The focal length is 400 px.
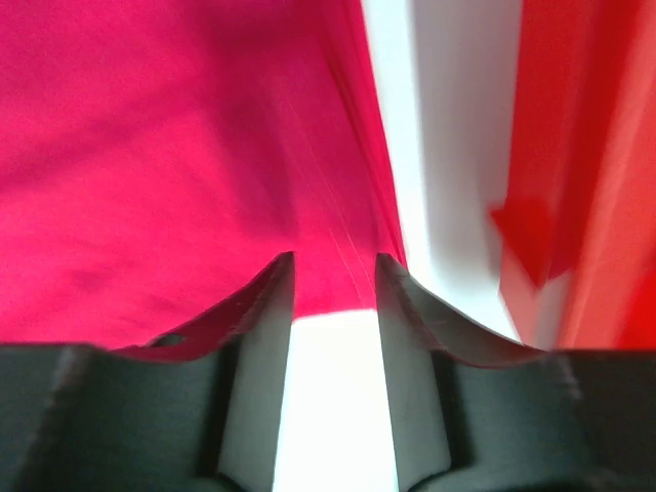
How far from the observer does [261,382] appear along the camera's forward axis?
0.313ft

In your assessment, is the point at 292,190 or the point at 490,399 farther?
the point at 292,190

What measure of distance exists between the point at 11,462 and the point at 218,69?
134 millimetres

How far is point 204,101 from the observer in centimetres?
14.2

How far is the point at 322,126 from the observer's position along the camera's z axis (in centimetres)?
14.9

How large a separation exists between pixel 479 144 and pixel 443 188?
2.2cm

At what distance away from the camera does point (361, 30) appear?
0.13m

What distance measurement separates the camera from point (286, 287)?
0.425ft

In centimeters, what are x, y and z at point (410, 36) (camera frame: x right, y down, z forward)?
(2.7, -7.3, 13.4)

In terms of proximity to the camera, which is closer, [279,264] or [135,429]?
[135,429]

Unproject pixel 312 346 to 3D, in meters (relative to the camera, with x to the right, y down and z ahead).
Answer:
(-0.011, 0.055, 0.223)

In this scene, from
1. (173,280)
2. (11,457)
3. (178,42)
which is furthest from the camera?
(173,280)

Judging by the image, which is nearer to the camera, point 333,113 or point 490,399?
point 490,399

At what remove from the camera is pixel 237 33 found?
0.13m

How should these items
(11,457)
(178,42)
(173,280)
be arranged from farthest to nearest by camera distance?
1. (173,280)
2. (178,42)
3. (11,457)

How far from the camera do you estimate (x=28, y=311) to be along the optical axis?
18.6cm

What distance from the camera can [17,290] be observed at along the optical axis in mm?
179

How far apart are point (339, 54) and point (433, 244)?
0.300 ft

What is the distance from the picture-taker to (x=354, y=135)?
152mm

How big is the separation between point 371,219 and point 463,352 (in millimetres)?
110

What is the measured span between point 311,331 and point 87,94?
0.15m

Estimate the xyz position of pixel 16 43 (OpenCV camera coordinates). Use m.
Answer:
(-0.103, -0.067, 0.127)

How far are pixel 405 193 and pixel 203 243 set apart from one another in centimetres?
9.0
